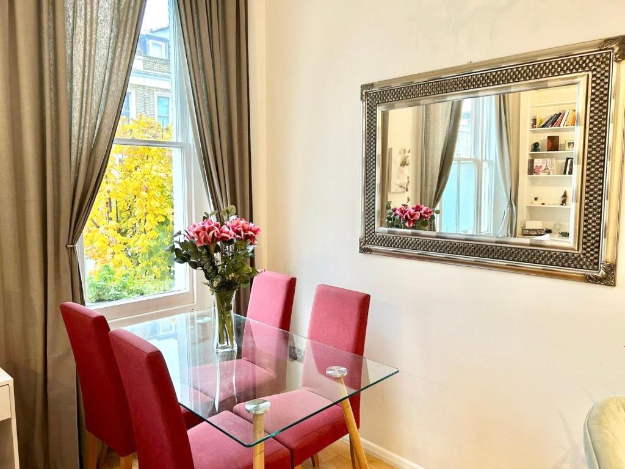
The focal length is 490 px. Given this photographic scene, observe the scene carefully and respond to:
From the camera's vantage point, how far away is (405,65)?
8.19 ft

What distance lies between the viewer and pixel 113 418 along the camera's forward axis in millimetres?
2045

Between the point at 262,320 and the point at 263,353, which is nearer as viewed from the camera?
the point at 263,353

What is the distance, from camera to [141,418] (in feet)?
5.54

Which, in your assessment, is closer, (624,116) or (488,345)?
(624,116)

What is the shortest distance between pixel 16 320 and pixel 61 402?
48 centimetres

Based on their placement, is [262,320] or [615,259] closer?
[615,259]

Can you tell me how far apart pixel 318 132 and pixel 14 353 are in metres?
2.01

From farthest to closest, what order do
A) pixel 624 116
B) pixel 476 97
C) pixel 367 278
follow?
pixel 367 278
pixel 476 97
pixel 624 116

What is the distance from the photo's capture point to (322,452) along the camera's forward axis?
288 centimetres

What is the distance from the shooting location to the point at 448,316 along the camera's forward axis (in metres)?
2.41

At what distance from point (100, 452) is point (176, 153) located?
1.78 m

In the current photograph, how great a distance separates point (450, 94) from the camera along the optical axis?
2311mm

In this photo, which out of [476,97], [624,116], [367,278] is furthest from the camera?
[367,278]

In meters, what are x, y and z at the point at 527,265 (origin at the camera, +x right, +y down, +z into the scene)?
(0.92, 0.13, 2.10)

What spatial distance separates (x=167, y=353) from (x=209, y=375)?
322 mm

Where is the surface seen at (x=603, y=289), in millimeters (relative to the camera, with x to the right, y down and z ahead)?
(1136, 215, 1910)

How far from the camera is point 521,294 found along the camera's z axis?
84.4 inches

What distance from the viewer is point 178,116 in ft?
10.1

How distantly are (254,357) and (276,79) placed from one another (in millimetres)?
1895

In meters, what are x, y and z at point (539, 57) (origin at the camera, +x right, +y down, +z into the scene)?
(0.93, -0.73, 2.01)

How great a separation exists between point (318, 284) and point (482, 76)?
1.55 meters

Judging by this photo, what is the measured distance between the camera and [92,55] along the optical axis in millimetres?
2553
